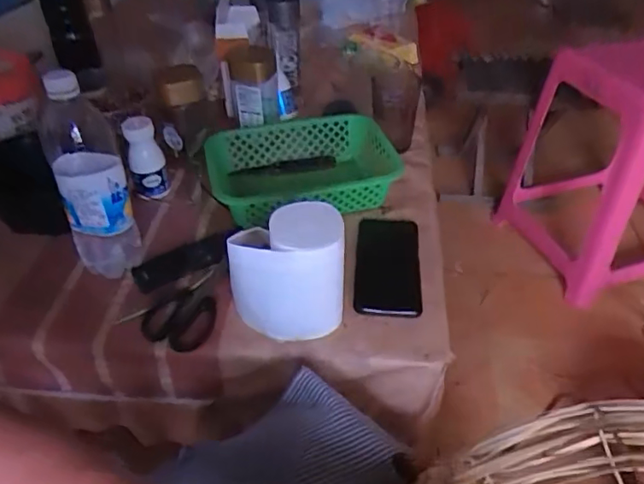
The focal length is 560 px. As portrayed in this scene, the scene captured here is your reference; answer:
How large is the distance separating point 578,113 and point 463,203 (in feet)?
1.139

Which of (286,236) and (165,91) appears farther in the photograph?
(165,91)

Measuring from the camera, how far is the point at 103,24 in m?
1.061

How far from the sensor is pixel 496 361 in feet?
3.908

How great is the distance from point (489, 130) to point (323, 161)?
65.8 cm

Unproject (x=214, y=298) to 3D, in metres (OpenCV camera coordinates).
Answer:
(-0.121, 0.064, 0.635)

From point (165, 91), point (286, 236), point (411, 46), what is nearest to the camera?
point (286, 236)

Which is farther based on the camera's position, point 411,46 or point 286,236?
point 411,46

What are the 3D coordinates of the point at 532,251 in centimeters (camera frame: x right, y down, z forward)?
(46.5, 2.2, 124.2)

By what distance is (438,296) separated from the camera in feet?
2.084

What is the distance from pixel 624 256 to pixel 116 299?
1137mm

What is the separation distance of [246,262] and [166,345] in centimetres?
13.5

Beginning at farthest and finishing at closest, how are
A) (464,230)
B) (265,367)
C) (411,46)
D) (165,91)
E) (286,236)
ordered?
(464,230) → (411,46) → (165,91) → (265,367) → (286,236)

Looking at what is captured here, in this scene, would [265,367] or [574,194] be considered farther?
[574,194]

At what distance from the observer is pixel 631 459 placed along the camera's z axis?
24.32 inches

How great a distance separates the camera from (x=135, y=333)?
601 millimetres

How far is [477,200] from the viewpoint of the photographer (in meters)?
1.454

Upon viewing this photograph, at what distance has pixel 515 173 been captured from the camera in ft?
4.323

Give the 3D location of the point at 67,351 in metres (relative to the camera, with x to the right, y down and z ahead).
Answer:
(-0.270, 0.117, 0.598)

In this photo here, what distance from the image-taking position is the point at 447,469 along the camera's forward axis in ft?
1.497

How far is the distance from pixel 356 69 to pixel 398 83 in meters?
0.145

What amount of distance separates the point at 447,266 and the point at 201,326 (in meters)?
0.793

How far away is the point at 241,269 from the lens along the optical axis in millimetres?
550
